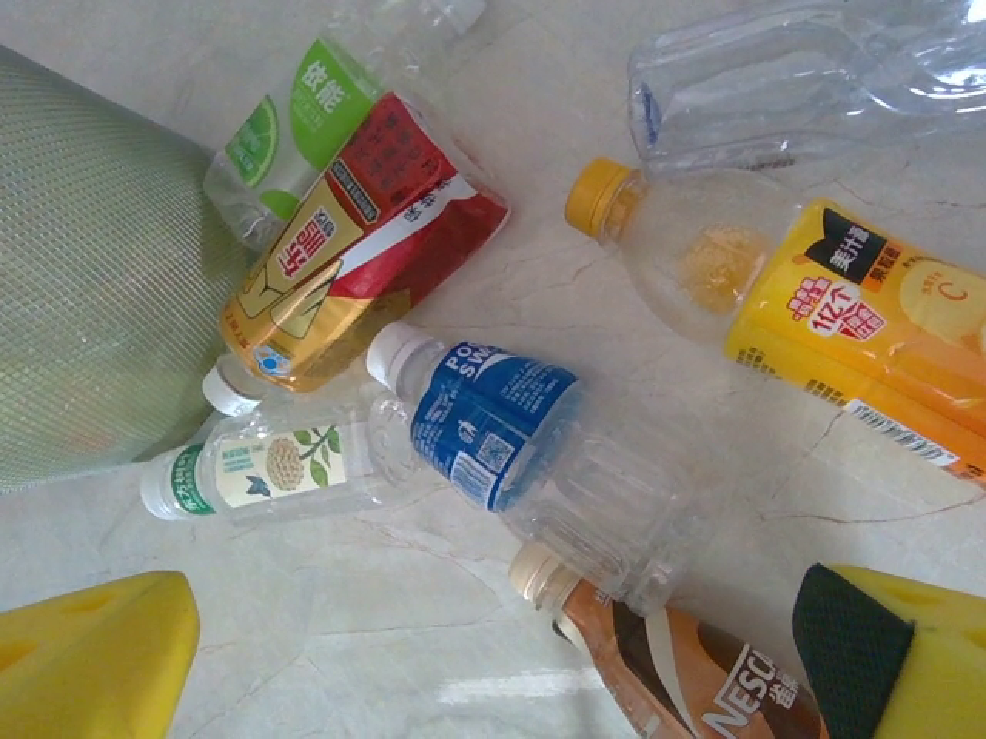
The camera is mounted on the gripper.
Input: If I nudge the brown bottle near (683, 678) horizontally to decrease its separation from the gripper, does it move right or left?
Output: left
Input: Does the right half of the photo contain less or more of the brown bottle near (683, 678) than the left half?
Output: more
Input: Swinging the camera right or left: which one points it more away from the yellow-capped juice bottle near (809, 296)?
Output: left
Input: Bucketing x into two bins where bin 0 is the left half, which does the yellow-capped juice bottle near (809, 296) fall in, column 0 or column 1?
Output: column 1
